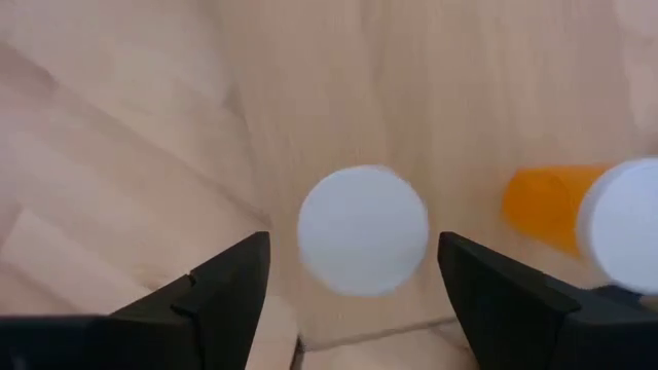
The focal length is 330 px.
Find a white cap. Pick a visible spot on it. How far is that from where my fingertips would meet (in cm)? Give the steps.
Where the fingertips would meet: at (357, 243), depth ≈ 10.9 cm
White cap: at (618, 214), depth ≈ 11.0 cm
Forward = object depth − fingertip depth = 11.0 − 10.9 = 0.1 cm
Right of the fingertips ≈ 8.8 cm
Down from the fingertips ≈ -0.9 cm
Total distance = √(forward² + right² + down²) = √(0.1² + 8.8² + (-0.9)²) = 8.8 cm
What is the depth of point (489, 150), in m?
0.173
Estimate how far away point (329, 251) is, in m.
0.105
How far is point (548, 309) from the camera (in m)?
0.061
